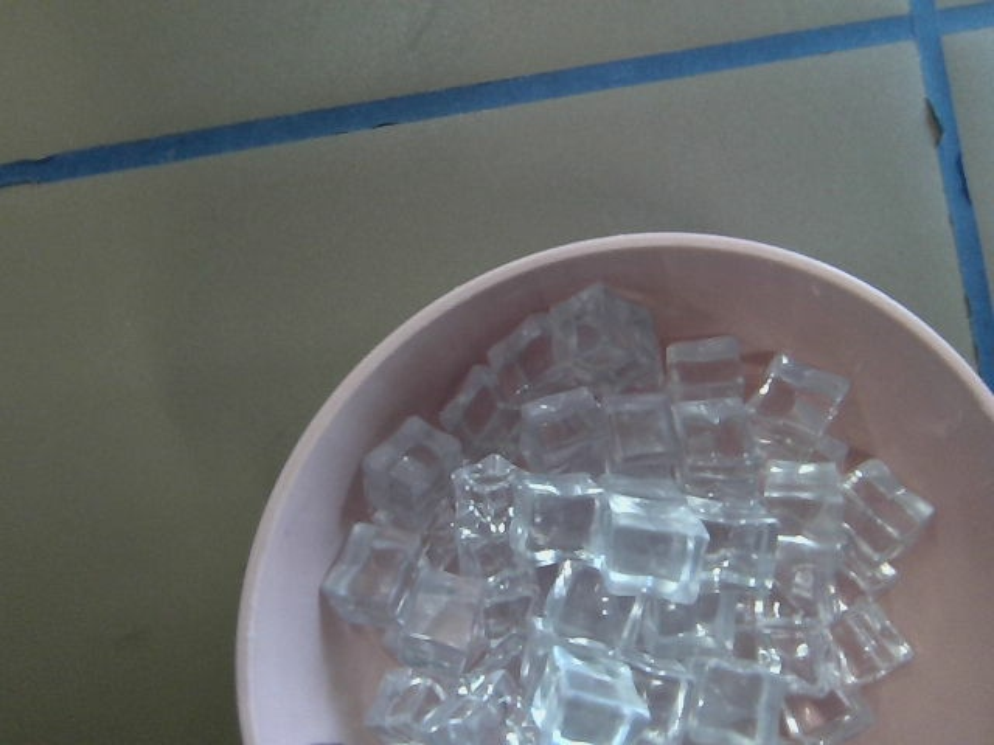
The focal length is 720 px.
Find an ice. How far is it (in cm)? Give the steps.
Location: (367, 582)
Opposite edges: (348, 621), (393, 529)
Apparent size = sqrt((393 - 348)**2 + (621 - 529)**2) = 102 px
True size ~ 2.9 cm
Distance from the camera = focal length * true size / apparent size = 720 * 2.9 / 102 = 20.5 cm
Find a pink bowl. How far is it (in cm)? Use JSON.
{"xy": [920, 410], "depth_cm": 19.5}
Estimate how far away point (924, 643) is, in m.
0.217
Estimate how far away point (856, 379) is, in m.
0.208
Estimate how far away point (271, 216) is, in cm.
26.3
